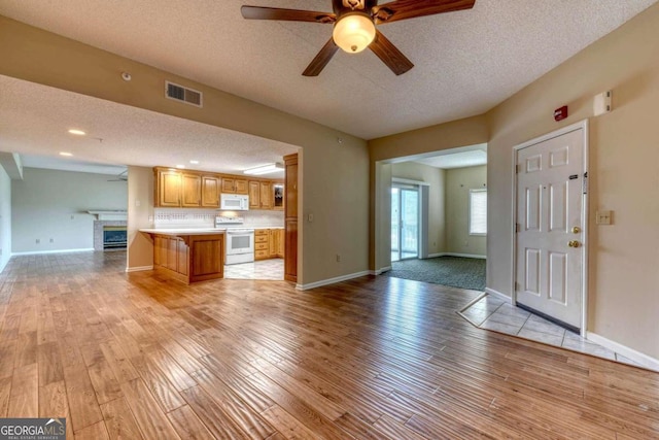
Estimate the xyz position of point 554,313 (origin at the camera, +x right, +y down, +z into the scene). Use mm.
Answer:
(2491, 1038, 2979)

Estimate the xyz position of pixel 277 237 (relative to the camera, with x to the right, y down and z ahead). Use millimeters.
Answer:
(-1556, 524, 8047)

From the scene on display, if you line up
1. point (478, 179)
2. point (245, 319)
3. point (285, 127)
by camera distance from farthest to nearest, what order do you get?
point (478, 179)
point (285, 127)
point (245, 319)

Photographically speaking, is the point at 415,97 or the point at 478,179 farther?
the point at 478,179

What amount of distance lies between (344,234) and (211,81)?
3.20m

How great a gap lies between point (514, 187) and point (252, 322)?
3734 mm

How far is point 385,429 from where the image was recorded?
1.50 m

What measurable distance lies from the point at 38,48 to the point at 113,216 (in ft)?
30.0

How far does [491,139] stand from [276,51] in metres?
3.33

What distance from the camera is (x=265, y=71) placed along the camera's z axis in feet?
9.52

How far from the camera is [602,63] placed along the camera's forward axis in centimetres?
247

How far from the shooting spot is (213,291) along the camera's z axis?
4.34m

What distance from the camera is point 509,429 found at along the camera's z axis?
149 cm

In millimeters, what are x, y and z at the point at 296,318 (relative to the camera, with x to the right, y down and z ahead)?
(-392, 1159, 3152)

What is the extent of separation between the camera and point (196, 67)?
283 centimetres

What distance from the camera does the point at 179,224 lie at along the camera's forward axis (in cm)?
678

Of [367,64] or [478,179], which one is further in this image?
[478,179]

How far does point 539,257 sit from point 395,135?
3.11 m

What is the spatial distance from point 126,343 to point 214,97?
282 cm

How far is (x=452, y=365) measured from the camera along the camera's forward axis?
2148 mm

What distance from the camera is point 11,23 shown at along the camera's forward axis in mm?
2166

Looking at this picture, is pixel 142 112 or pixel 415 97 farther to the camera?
pixel 415 97

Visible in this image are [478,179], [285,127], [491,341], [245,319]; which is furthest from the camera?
[478,179]
